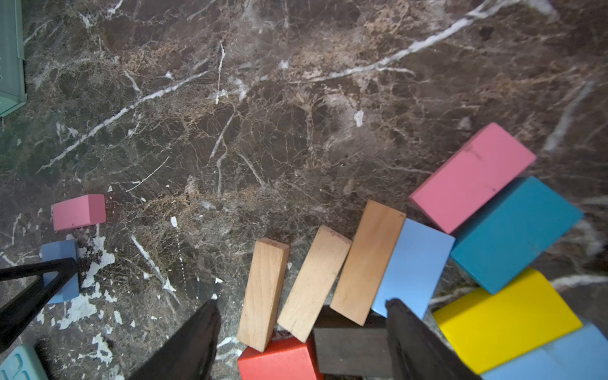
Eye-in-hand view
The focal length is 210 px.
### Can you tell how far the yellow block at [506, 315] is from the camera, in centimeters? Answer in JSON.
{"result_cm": 11.9}

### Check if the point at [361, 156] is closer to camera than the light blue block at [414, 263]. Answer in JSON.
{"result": false}

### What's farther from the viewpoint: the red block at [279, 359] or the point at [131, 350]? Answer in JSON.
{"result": "point at [131, 350]"}

